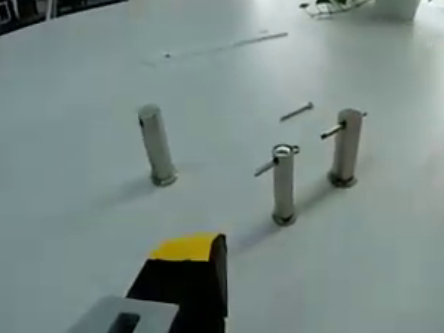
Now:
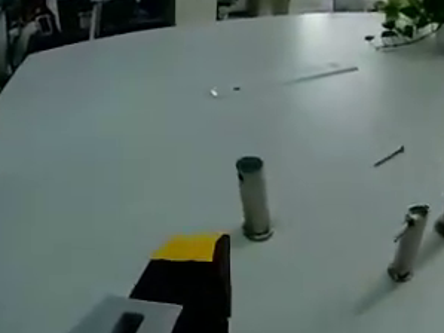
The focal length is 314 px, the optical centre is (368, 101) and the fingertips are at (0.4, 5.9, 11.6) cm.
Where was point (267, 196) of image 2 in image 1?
[167, 143]
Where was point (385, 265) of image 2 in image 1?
[270, 210]
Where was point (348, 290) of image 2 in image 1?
[234, 230]
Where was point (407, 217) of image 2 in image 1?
[273, 156]
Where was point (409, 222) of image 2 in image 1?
[275, 160]
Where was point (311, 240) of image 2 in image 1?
[208, 185]
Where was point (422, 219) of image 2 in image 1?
[288, 157]
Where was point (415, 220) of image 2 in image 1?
[280, 158]
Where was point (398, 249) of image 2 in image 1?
[275, 190]
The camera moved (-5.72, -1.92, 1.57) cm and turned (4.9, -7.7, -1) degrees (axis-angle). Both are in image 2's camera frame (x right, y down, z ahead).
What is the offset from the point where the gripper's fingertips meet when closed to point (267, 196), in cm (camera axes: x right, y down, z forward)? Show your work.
Same point in image 1: (167, 143)
Lens distortion: too large to triangulate
Estimated depth: about 21.1 cm
Right of the camera: about -7.3 cm
Down from the camera: about 6.9 cm
From the fingertips = (right, down, depth) - fingertips = (-7.3, 6.9, 21.1) - (0.4, 5.9, 11.6) = (-7.7, 1.0, 9.5) cm
Between the fingers? no
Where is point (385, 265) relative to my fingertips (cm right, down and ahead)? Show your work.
Same point in image 1: (270, 210)
Lens distortion: too large to triangulate
Estimated depth: about 20.7 cm
Right of the camera: about 1.2 cm
Down from the camera: about 12.0 cm
From the fingertips = (right, down, depth) - fingertips = (1.2, 12.0, 20.7) - (0.4, 5.9, 11.6) = (0.8, 6.1, 9.1) cm
Between the fingers? no
